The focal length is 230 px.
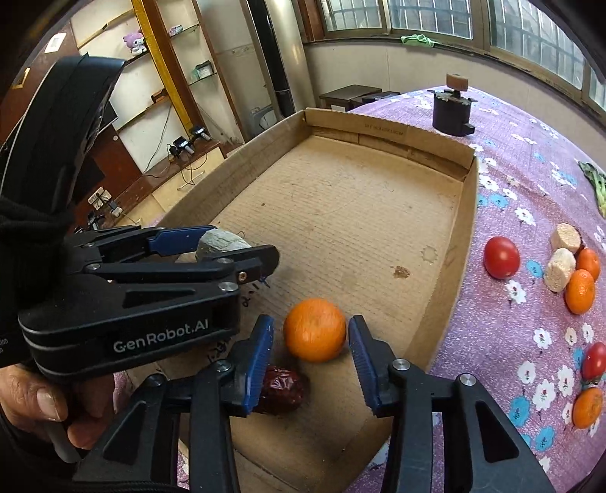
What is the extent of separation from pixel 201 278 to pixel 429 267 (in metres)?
0.141

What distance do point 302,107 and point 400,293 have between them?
190.1cm

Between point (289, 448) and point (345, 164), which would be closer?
point (289, 448)

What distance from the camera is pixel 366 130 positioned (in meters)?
0.220

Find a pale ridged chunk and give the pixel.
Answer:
(218, 243)

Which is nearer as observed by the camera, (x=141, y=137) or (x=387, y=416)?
(x=387, y=416)

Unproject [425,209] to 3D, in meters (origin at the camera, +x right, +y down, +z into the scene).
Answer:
(0.098, -0.043, 0.175)

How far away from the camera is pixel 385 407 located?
6.3 cm

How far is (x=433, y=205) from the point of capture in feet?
0.579

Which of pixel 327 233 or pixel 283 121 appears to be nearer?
pixel 327 233

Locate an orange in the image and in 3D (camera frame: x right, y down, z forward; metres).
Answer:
[315, 329], at (0.003, 0.033, 0.109)

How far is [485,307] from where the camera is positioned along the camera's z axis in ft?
0.404

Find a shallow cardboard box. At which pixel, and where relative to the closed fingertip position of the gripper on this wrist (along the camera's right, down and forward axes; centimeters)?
[460,243], offset (9.8, -4.8, 0.0)

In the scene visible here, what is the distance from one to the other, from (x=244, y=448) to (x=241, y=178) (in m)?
0.226

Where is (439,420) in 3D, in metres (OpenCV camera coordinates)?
(0.073, 0.089, 0.092)

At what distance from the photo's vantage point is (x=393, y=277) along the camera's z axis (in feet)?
0.482

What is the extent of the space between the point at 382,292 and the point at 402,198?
91mm

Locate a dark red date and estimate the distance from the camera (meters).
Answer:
[282,391], 0.098 meters

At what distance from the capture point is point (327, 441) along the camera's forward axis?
9.9cm

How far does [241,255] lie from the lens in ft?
0.394

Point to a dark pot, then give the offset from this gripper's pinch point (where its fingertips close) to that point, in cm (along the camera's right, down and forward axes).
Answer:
[452,110], offset (19.2, -23.9, 9.2)

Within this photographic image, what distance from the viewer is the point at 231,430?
0.107 metres
